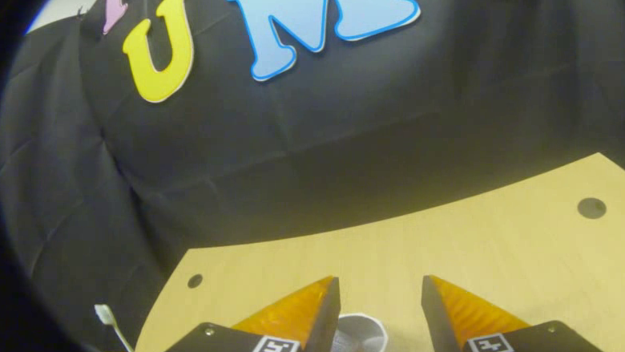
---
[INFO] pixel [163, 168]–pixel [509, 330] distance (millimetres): 843
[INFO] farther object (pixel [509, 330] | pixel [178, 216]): pixel [178, 216]
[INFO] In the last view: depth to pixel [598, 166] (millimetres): 253
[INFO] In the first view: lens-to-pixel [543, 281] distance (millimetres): 190
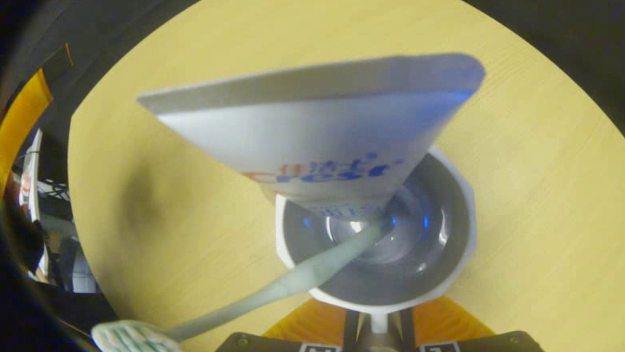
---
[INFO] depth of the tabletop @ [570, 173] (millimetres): 150
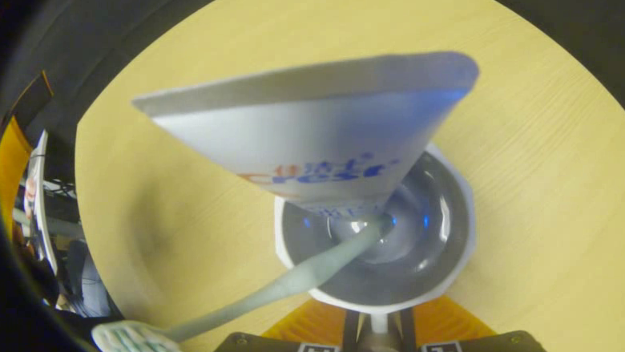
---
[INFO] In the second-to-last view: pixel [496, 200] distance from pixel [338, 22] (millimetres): 291
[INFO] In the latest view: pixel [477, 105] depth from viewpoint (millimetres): 178
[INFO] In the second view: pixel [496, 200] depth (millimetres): 166
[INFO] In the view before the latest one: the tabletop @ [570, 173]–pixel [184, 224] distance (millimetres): 378
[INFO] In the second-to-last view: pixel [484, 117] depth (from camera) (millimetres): 190
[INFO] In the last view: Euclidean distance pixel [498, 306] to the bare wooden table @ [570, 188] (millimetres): 130
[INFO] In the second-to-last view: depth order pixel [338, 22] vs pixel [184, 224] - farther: pixel [338, 22]
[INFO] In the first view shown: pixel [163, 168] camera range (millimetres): 701
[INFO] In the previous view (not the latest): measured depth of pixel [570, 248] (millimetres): 130
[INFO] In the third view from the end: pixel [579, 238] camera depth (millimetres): 195
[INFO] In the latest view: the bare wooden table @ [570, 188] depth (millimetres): 133
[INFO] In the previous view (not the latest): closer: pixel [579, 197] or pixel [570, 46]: pixel [579, 197]
